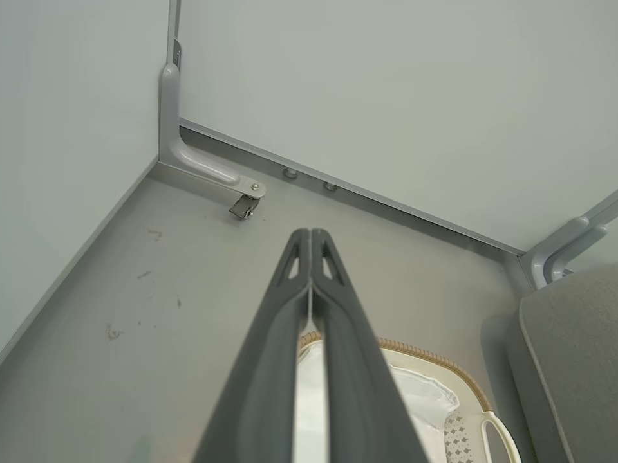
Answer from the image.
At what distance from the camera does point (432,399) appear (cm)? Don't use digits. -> forty-five centimetres
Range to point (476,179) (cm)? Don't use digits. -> sixty-eight centimetres
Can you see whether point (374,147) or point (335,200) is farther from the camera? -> point (335,200)
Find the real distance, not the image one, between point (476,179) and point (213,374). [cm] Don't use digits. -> sixty-four centimetres
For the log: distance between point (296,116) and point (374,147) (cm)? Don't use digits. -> seventeen centimetres
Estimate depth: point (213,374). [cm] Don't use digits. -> forty-five centimetres
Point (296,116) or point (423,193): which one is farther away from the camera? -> point (423,193)
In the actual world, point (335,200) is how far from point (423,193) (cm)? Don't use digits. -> twenty-one centimetres
